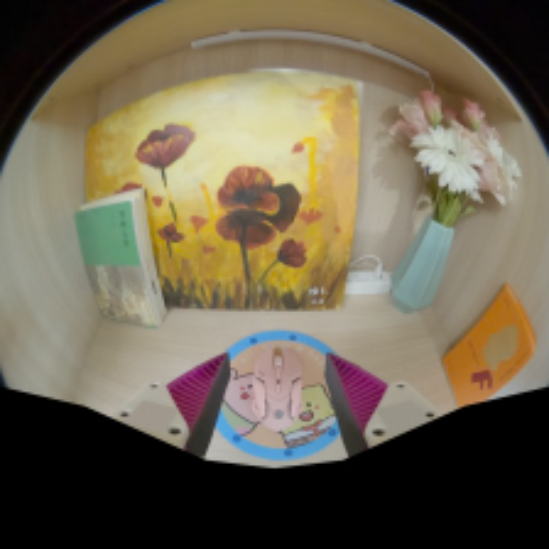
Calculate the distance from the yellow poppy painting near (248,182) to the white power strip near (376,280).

About 31 centimeters

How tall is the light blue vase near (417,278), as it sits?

About 19 centimeters

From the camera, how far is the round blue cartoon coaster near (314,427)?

About 23 centimeters

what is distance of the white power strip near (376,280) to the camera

About 41 centimeters

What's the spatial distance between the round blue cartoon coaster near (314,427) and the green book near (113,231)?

About 42 centimeters

